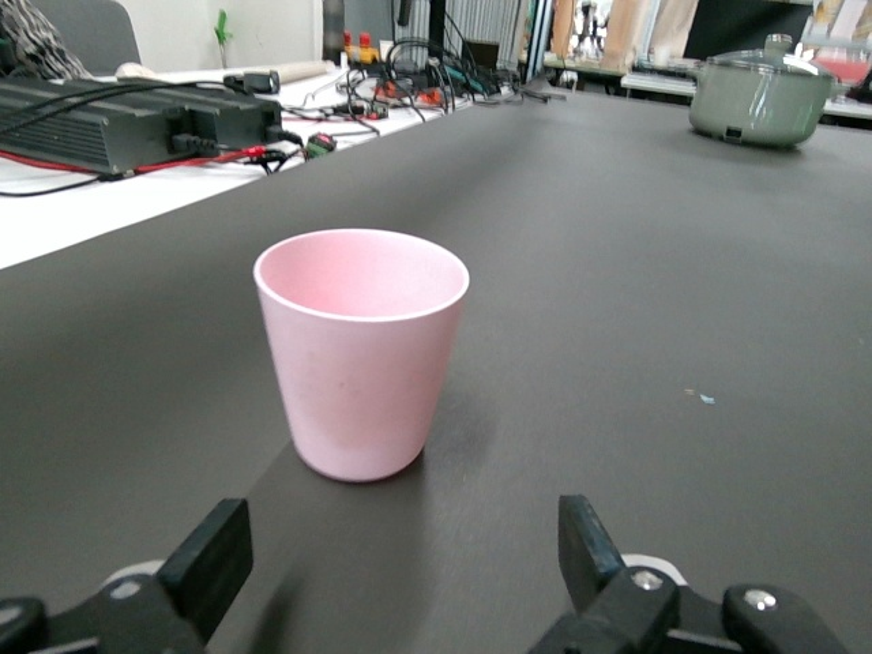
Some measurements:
Jaw opening for the pink cup?
Answer:
6.5 centimetres
What is the true length of the pink cup, not its size in pixels?
Answer:
10.0 centimetres
Give me the range from the camera to the pink cup.
Answer:
16.5 centimetres
